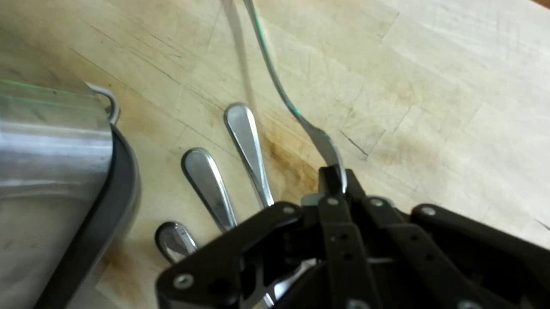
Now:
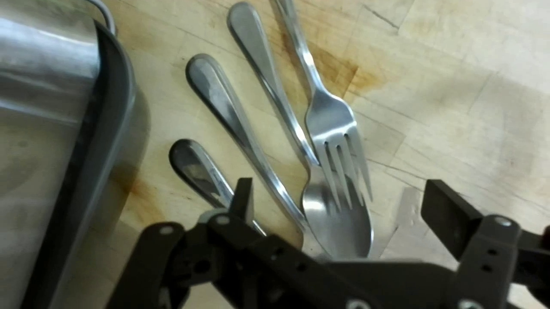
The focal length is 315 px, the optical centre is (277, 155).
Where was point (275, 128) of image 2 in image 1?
hidden
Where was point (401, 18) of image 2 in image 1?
[370, 148]
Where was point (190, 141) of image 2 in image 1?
[177, 224]
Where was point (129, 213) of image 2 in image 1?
[106, 283]
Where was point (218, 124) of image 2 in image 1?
[205, 210]
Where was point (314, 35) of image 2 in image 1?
[298, 148]
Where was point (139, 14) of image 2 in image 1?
[143, 102]
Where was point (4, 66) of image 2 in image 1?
[36, 187]
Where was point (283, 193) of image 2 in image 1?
hidden
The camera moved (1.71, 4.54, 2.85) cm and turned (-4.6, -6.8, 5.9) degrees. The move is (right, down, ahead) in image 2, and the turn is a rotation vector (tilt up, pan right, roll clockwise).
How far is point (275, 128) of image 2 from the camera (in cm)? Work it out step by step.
In image 1: hidden, so can't triangulate
Depth by eye ~ 19.3 cm
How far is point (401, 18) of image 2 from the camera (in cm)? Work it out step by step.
In image 1: (370, 148)
Lens distortion: small
Corrected for the turn = (370, 148) rotated by (4.6, 6.8, -5.9) degrees = (410, 110)
Shift in y = 110 - 18 = 92 px
Pixels from centre = 110 - 155 = -45 px
Depth = (focal length * move down - pixels from centre * move ahead) / shift = (315 * 4.54 - (-45) * 2.85) / 92 = (1430.1 - (-128.25)) / 92 = 1558.35 / 92 = 16.9 cm
